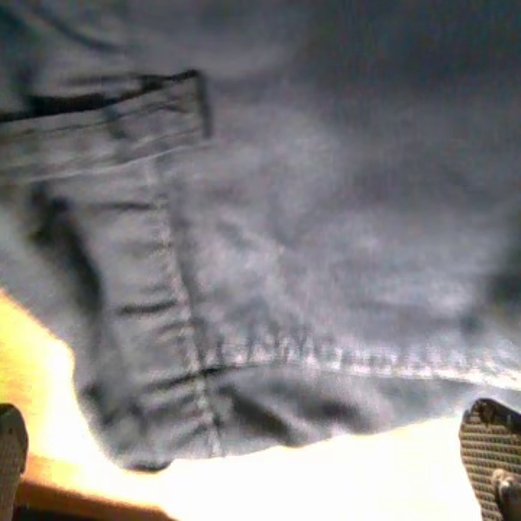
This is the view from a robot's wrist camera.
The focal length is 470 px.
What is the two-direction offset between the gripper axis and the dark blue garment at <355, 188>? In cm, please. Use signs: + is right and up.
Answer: 2.3, 4.4
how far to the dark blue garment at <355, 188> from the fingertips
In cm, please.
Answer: 5.4
